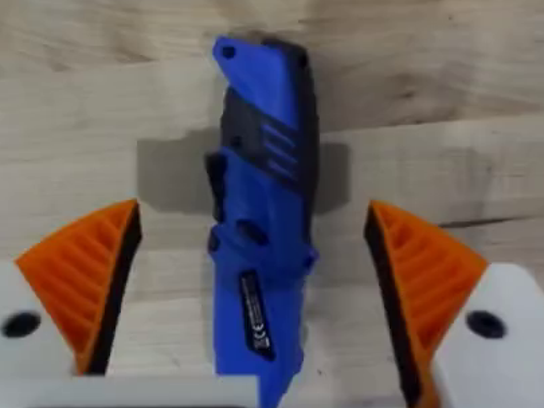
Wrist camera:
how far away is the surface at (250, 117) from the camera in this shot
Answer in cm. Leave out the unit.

22.3

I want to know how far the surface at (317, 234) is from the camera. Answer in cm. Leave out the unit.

28.3

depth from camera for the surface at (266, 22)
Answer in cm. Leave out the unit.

24.3

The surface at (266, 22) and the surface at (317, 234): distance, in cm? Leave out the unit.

11.9

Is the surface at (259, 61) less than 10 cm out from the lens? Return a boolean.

false

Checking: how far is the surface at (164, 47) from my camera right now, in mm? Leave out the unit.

246

